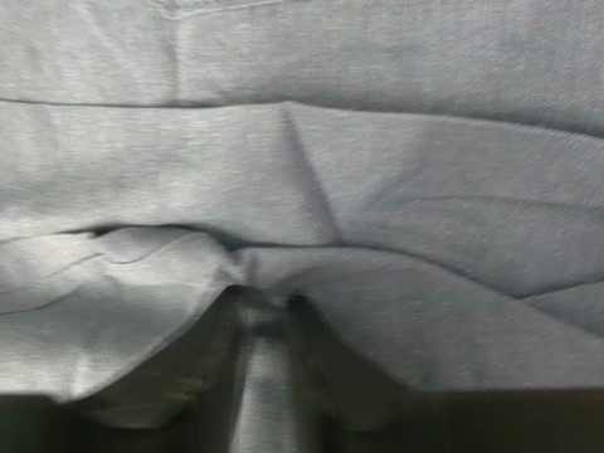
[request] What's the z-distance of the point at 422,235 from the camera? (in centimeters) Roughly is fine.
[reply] 13cm
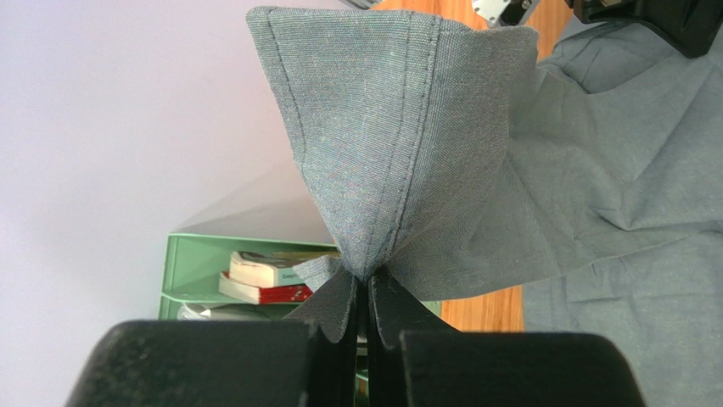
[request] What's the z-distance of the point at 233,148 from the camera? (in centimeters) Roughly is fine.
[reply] 56cm
